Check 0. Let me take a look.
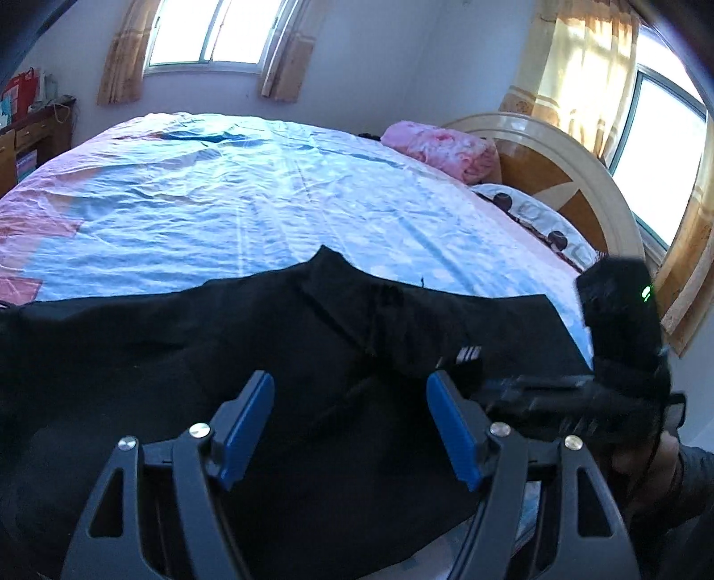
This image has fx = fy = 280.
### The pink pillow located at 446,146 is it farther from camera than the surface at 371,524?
yes

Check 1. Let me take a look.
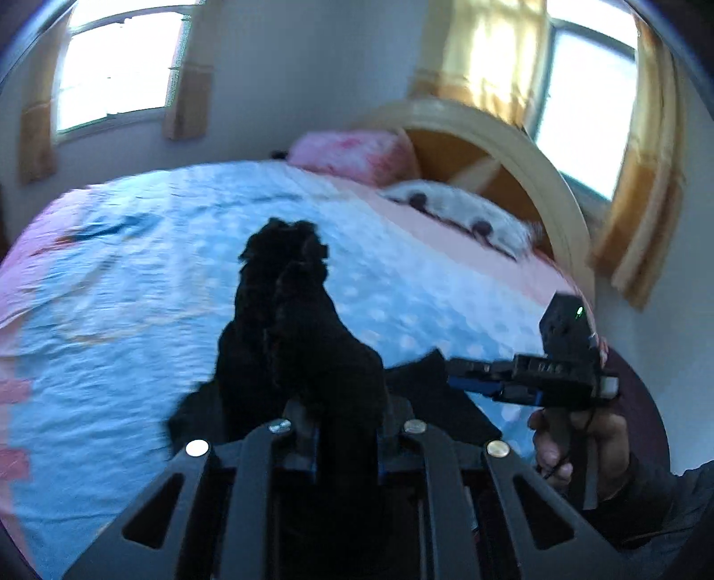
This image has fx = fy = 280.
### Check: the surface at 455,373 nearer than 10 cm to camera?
no

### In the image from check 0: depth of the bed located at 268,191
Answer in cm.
approximately 37.9 cm

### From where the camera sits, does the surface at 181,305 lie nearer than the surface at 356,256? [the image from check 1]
yes

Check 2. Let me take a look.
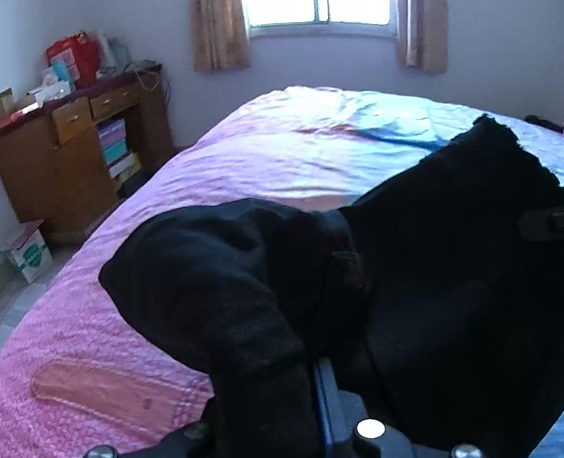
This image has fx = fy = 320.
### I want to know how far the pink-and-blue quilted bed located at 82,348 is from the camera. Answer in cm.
approximately 20.4 cm

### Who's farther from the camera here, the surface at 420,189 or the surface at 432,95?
the surface at 432,95

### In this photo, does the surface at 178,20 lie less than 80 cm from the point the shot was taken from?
no

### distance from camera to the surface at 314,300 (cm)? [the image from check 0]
approximately 19.9 cm

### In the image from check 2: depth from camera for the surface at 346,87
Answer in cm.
approximately 201.8 cm

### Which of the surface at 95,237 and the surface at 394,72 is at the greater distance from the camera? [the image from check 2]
the surface at 394,72

